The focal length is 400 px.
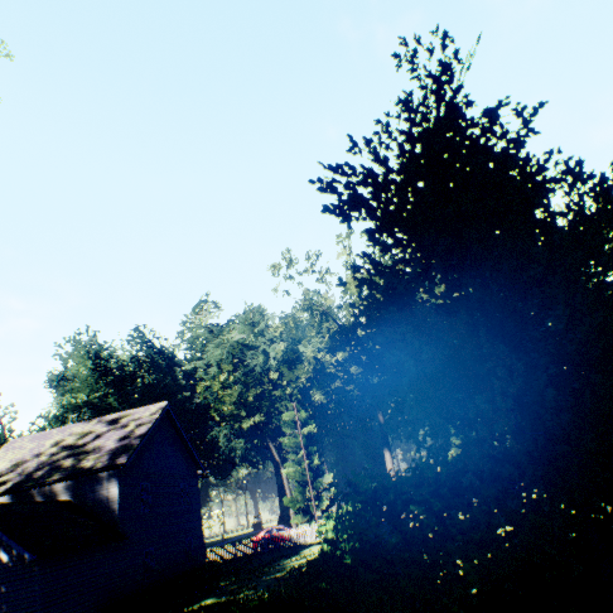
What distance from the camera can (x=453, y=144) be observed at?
607 cm

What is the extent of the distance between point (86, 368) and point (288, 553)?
4898 centimetres

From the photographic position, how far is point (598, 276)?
13.5ft

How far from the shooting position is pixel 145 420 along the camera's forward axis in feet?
83.3

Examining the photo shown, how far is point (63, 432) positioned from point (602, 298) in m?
31.2

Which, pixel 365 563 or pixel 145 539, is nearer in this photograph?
pixel 365 563

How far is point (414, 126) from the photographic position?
20.5 ft

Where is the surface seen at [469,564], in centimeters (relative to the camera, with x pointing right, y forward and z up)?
(222, 508, -351)

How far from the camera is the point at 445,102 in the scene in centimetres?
609

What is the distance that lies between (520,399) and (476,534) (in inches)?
78.3

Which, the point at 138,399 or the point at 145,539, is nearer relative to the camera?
the point at 145,539

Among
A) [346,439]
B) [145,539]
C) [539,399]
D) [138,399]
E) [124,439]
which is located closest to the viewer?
[539,399]

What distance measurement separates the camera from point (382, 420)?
1242 inches

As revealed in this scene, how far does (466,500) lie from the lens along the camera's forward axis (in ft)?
18.4

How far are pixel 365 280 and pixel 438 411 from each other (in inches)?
93.3

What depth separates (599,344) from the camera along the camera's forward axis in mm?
4124

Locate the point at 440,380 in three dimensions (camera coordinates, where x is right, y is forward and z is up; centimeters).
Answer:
(195, 568, -108)

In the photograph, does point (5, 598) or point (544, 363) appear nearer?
point (544, 363)

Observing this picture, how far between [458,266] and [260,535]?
3662cm

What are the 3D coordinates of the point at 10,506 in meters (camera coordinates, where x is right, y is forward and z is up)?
(-12.58, 17.15, -8.57)

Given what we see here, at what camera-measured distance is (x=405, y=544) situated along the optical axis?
5.60 metres

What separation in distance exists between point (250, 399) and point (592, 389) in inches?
2304

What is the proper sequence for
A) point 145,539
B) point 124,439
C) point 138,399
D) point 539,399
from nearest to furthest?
1. point 539,399
2. point 145,539
3. point 124,439
4. point 138,399
